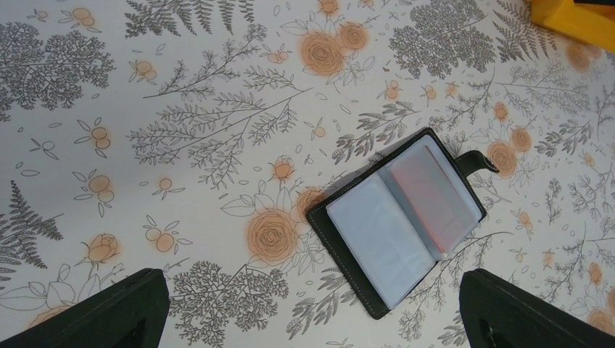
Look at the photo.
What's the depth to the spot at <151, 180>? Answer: I'd say 22.8 centimeters.
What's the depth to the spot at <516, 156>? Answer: I'd say 33.9 centimeters.
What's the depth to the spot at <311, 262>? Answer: I'd say 25.0 centimeters.
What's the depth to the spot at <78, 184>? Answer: I'd say 21.3 centimeters.
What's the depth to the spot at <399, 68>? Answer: I'd say 31.7 centimeters.
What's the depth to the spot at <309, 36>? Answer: I'd say 29.3 centimeters.
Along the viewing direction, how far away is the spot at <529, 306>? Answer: The camera is 6.7 centimeters from the spot at <529, 306>.
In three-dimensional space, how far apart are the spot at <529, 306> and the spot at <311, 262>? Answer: About 19.3 centimeters apart.
